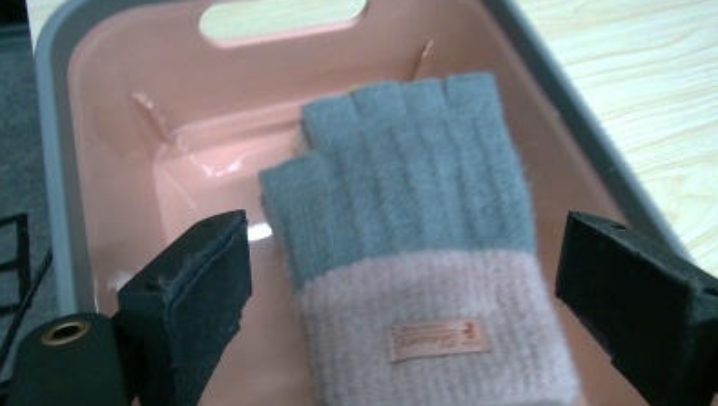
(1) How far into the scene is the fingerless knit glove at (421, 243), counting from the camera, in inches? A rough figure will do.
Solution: 6 inches or so.
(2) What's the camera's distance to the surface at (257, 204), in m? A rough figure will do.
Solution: The depth is 0.22 metres.
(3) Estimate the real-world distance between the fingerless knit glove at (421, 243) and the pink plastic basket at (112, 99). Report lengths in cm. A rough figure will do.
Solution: Approximately 15 centimetres.
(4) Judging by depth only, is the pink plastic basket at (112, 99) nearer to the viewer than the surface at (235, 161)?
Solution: Yes.
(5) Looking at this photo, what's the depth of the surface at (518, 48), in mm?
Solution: I'd say 186 millimetres.
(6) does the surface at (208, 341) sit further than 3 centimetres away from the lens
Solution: Yes.
